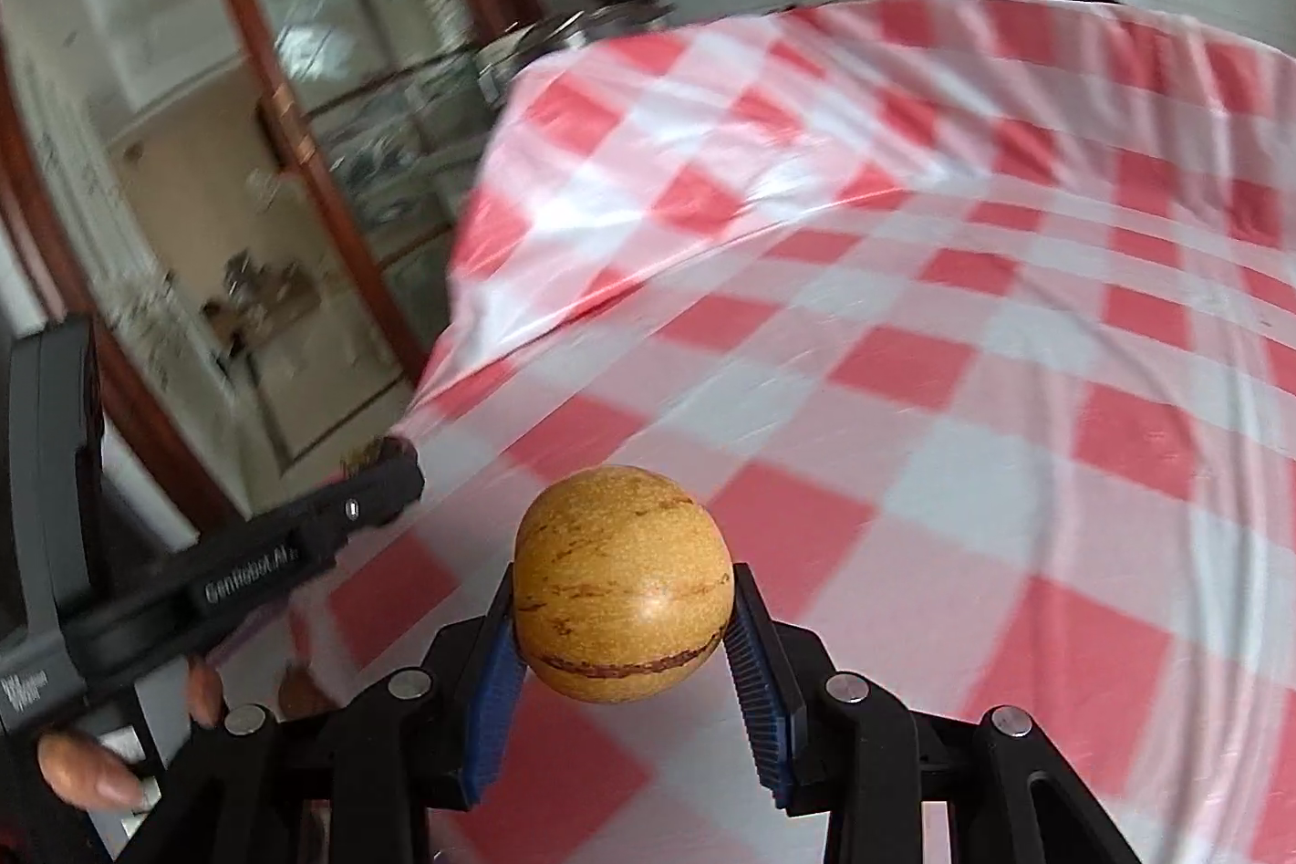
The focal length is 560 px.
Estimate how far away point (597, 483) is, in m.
0.108
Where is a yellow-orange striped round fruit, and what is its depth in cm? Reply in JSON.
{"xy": [621, 567], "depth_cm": 9.4}
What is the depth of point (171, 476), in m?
1.127
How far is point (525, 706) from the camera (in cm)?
16.2
